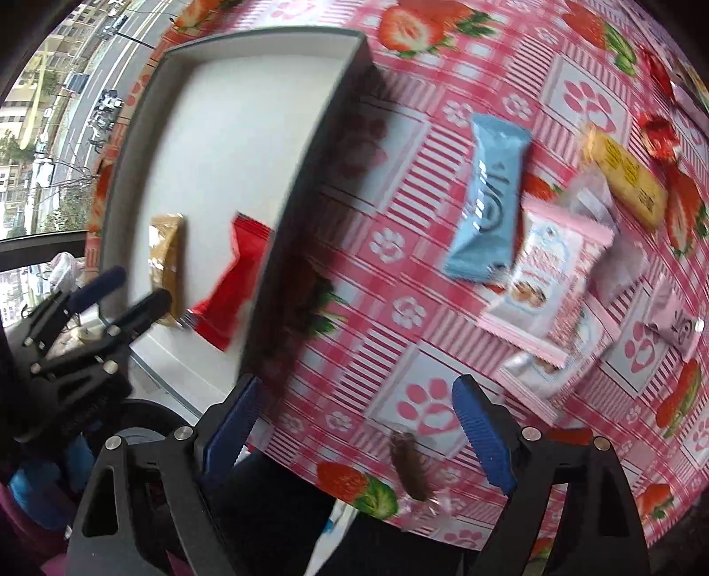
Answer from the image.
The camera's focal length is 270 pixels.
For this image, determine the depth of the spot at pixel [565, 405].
14.1 centimetres.
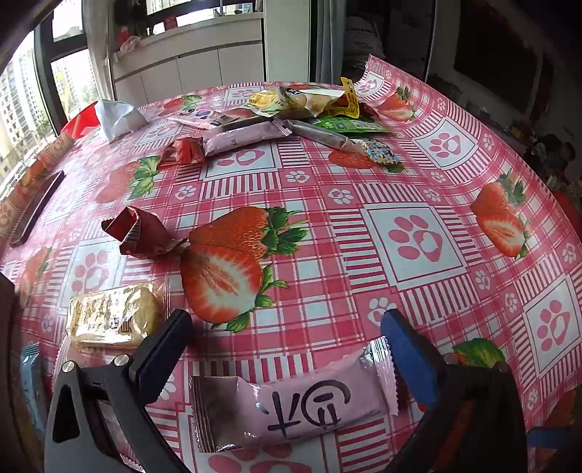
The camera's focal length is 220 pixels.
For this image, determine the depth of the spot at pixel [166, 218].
15.5 centimetres.
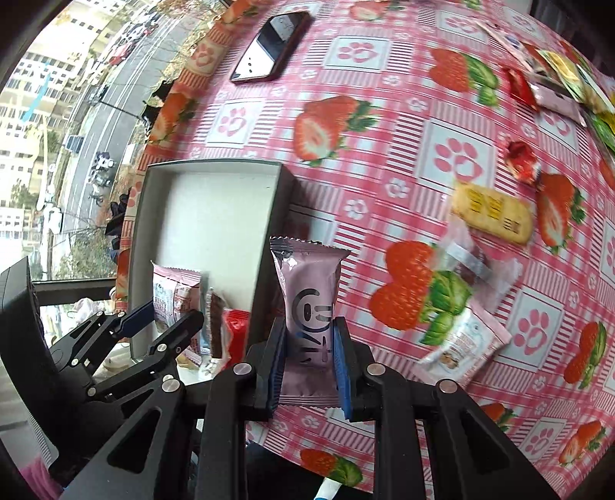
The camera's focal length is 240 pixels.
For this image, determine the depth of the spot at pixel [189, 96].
25.3 centimetres.
